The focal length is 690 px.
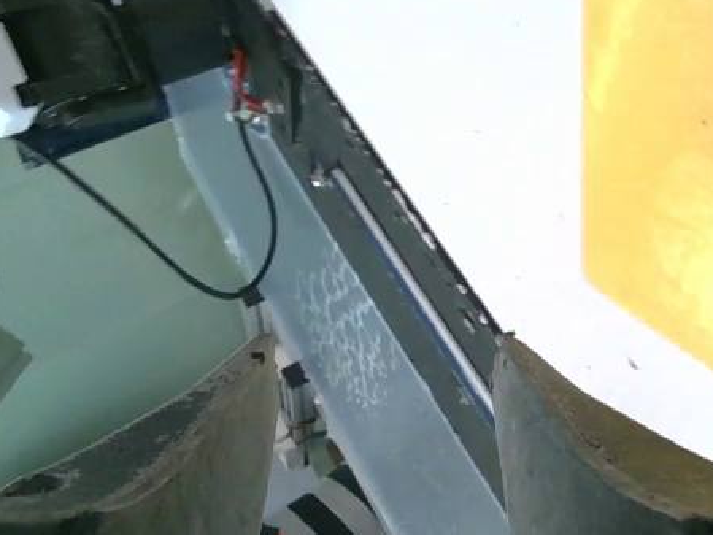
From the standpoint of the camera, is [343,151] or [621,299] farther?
[343,151]

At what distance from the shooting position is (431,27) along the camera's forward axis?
0.254 m

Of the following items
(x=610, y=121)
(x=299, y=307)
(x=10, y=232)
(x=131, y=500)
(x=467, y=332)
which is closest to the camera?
(x=131, y=500)

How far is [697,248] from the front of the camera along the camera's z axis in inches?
7.02

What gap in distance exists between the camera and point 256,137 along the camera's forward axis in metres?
0.552

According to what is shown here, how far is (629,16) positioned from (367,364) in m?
0.400

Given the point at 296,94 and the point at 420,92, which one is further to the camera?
the point at 296,94

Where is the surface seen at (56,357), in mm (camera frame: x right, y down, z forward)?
(-545, 165, 1275)

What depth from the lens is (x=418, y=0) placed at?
0.254m

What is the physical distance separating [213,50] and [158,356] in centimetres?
100.8

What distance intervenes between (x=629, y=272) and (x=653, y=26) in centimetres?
7.7

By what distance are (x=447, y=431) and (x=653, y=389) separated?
0.724 feet

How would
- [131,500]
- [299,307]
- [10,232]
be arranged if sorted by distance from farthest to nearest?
[10,232]
[299,307]
[131,500]

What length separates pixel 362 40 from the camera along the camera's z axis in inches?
12.31

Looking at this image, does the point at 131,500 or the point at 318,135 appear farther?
the point at 318,135

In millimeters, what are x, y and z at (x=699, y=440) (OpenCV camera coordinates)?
(109, 55, 211)

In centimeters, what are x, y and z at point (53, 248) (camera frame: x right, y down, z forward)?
(-51.8, -3.3, 120.0)

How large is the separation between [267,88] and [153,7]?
0.084 m

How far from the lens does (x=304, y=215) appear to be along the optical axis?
522 millimetres

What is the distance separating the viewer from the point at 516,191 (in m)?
0.248

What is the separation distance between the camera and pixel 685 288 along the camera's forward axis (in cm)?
18.9

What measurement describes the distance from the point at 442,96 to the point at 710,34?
13.0cm

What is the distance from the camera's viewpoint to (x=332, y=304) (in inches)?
22.05
